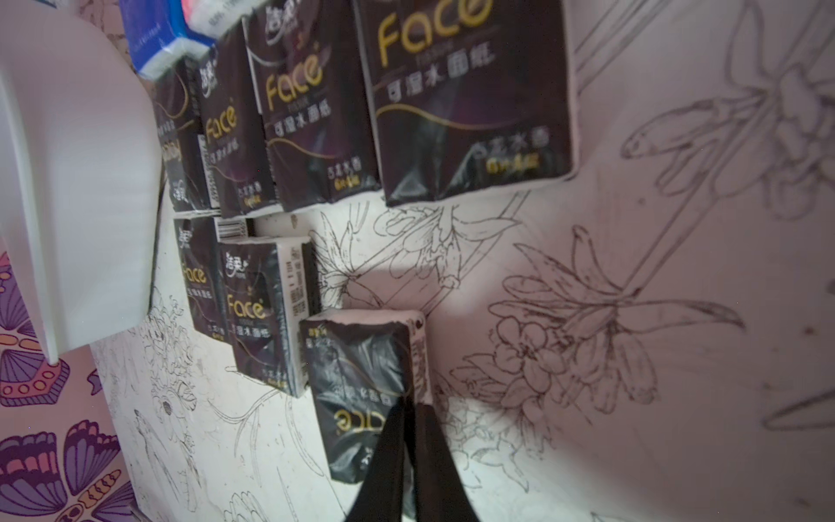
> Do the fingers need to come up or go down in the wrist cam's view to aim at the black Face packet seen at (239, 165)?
Up.
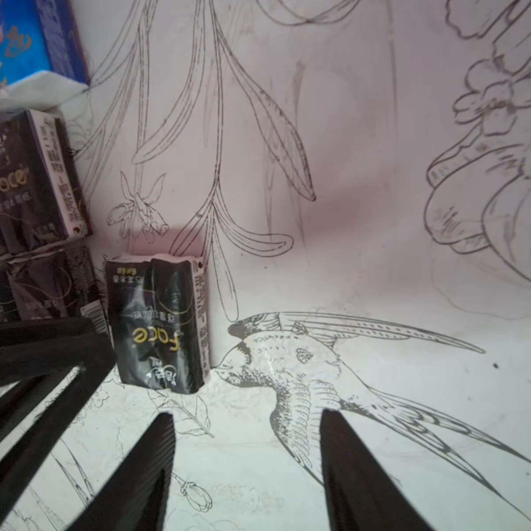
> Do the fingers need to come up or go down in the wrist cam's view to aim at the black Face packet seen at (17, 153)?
Up.
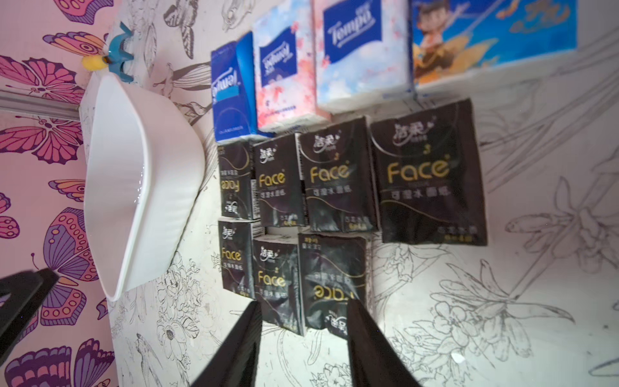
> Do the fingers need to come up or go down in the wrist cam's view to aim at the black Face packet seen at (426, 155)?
Up.
